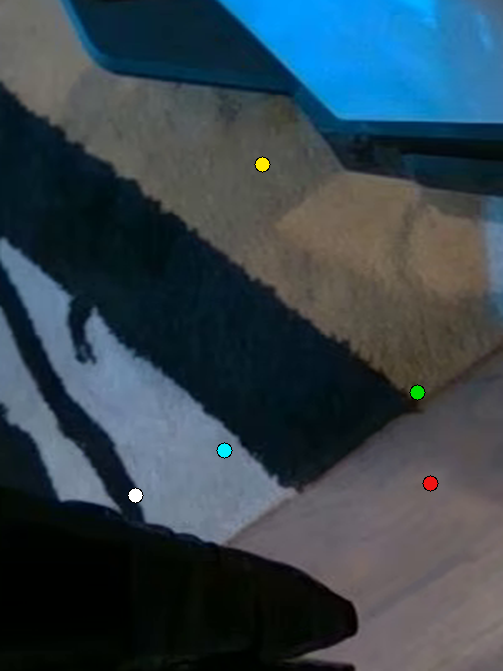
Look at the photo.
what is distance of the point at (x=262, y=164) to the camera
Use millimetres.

~656 mm

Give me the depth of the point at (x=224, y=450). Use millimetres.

~656 mm

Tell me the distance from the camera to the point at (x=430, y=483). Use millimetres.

~606 mm

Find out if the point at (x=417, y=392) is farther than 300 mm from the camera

Yes

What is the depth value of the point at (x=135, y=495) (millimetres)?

~684 mm

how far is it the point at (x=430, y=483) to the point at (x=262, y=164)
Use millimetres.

~209 mm

